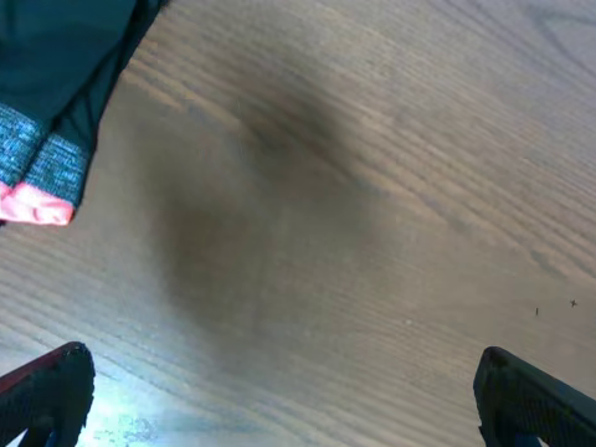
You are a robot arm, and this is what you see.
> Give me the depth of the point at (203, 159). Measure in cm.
approx. 28.1 cm
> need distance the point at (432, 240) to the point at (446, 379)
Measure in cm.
approx. 10.3 cm
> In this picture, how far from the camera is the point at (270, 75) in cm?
approx. 30.9 cm
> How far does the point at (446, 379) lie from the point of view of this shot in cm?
approx. 29.7 cm
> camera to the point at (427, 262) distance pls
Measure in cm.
approx. 31.3 cm
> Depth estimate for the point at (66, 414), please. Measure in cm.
approx. 8.2 cm
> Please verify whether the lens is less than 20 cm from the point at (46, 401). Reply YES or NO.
YES
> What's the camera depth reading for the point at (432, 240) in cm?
approx. 31.8 cm
